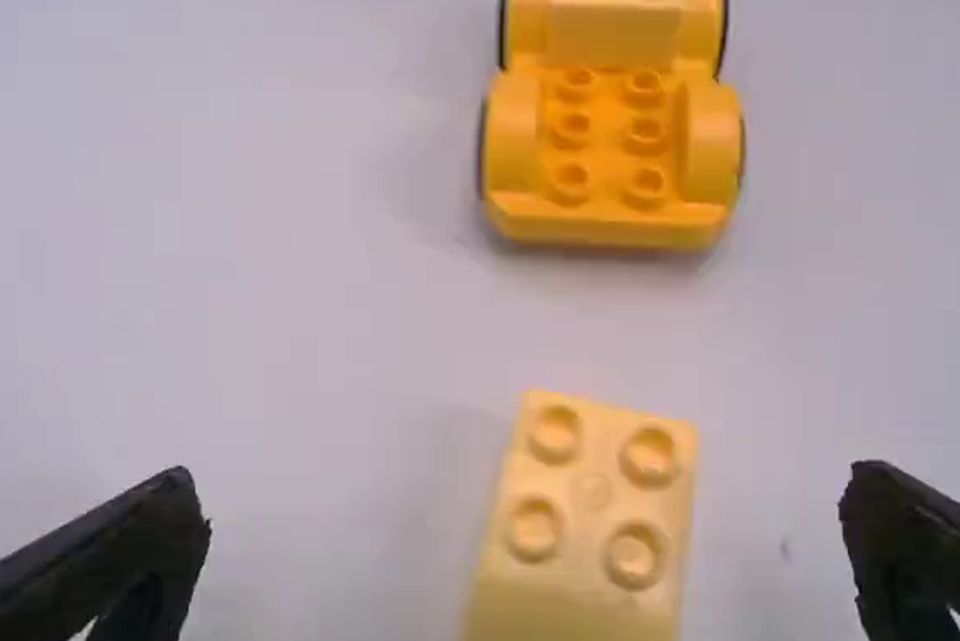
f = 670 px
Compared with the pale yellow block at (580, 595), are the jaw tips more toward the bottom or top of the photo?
top
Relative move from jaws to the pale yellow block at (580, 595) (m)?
0.008 m to the right, 0.014 m down, 0.005 m back
